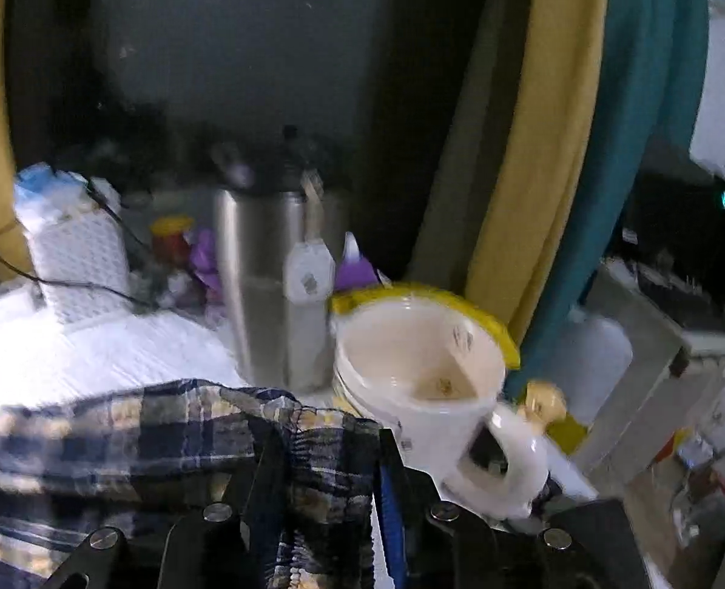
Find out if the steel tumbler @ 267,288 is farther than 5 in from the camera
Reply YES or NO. YES
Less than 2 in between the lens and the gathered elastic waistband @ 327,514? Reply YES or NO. NO
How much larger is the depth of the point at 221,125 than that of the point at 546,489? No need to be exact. 9 in
